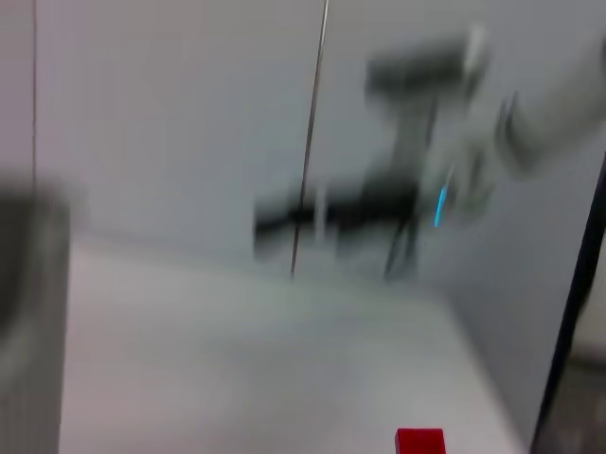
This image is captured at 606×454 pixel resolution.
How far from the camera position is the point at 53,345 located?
27.3cm

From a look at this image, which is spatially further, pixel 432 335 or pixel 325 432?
pixel 432 335

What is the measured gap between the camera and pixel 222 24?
29.94 inches

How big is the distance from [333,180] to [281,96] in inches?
5.31

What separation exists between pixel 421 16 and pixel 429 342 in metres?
0.416

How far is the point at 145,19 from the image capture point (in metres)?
0.767

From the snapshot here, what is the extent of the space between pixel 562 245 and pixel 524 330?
0.137 meters

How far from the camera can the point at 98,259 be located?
2.222 feet

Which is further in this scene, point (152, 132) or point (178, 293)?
point (152, 132)

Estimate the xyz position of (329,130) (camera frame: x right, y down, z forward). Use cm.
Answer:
(4.5, -13.9, 79.0)

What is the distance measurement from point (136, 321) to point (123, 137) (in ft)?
1.172

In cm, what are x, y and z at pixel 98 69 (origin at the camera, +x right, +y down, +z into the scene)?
(-27.1, -22.0, 79.2)

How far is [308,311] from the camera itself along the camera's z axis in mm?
613

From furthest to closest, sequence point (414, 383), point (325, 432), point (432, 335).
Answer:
1. point (432, 335)
2. point (414, 383)
3. point (325, 432)

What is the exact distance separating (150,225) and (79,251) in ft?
0.439

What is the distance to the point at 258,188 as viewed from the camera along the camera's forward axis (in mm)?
822

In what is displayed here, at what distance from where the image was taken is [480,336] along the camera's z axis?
858 millimetres

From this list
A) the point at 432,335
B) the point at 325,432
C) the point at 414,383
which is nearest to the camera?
the point at 325,432

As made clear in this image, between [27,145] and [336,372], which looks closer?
[336,372]

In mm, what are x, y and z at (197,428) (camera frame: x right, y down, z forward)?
(-71, 141, 413)

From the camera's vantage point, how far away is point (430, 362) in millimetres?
543

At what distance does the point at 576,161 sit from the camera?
0.776 m

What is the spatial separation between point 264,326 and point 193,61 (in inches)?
15.74
